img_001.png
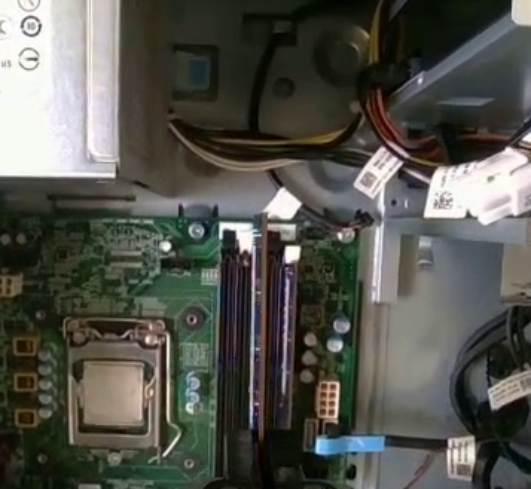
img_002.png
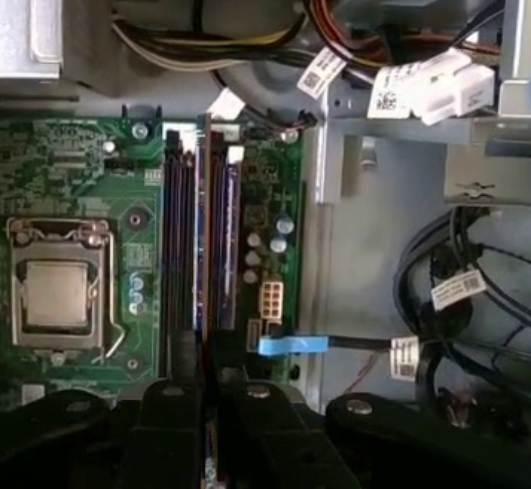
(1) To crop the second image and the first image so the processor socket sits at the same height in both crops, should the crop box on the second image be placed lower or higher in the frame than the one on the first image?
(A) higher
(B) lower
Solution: A
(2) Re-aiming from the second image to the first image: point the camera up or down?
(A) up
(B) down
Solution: A
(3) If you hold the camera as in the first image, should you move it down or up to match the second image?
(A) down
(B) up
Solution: A
